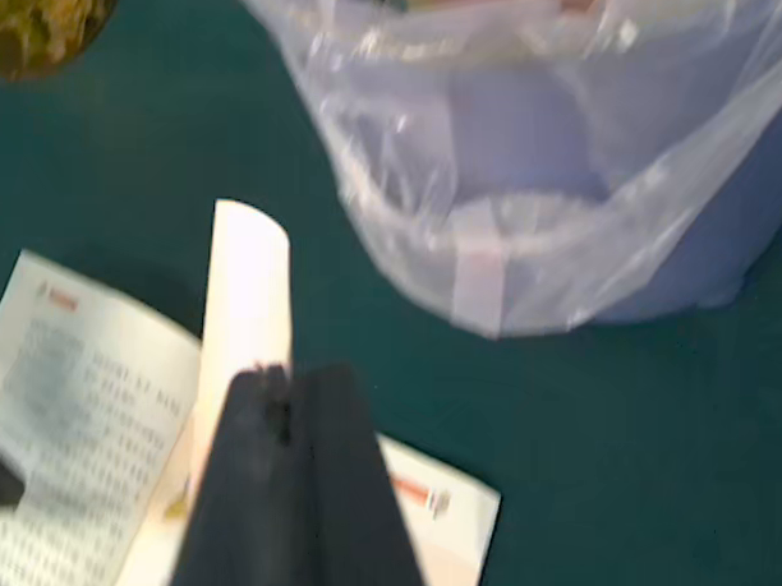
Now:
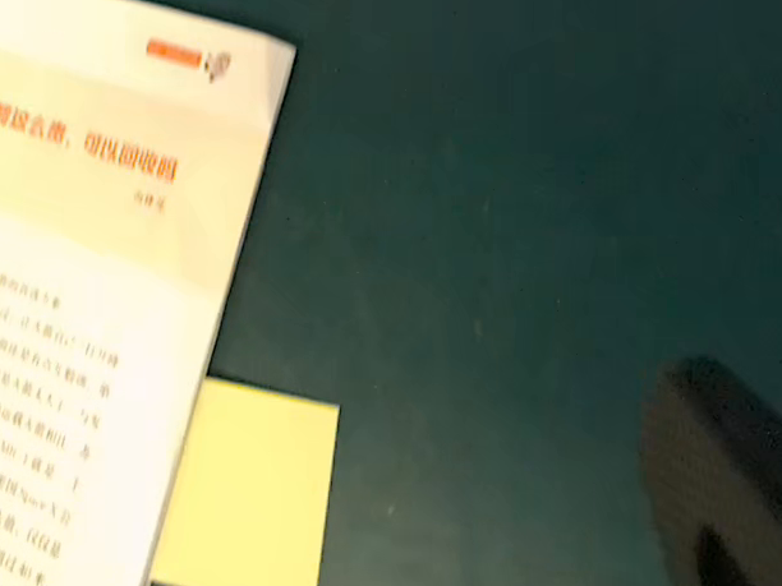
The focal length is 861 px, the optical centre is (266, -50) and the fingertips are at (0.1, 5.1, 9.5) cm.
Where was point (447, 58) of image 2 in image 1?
[622, 523]
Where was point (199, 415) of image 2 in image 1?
out of view
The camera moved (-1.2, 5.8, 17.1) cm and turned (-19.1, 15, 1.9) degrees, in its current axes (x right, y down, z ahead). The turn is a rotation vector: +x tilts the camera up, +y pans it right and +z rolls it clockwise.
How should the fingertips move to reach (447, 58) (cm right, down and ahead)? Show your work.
In image 1: (622, 523)
Lens distortion: small
Corrected for the turn = (622, 523) rotated by (19.1, -15, -1.9) degrees = (359, 145)
Parallax in x = 359 − 447 = -88 px
Pixels from centre = 359 − 266 = 93 px
Depth = (focal length × move right − pixels from centre × move ahead) ÷ parallax = (861 × (-1.2) − 93 × 17.1) ÷ (-88) = (-1033.2 − 1590.3) ÷ (-88) = -2623.5 ÷ (-88) = 29.8 cm
Right of the camera ≈ 6.3 cm
Down from the camera ≈ 3.5 cm
Offset = (right, down, depth) − fingertips = (6.3, 3.5, 29.8) − (0.1, 5.1, 9.5) = (6.2, -1.6, 20.3) cm
Would the fingertips close on that exact spot? no
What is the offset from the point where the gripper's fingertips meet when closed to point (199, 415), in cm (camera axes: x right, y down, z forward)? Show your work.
In image 1: out of view, so can't triangulate
Depth ≈ 27.6 cm
Right of the camera ≈ -2.2 cm
Down from the camera ≈ 13.9 cm
Offset = (right, down, depth) − fingertips = (-2.2, 13.9, 27.6) − (0.1, 5.1, 9.5) = (-2.3, 8.8, 18.1) cm
Would the fingertips close on that exact spot? no
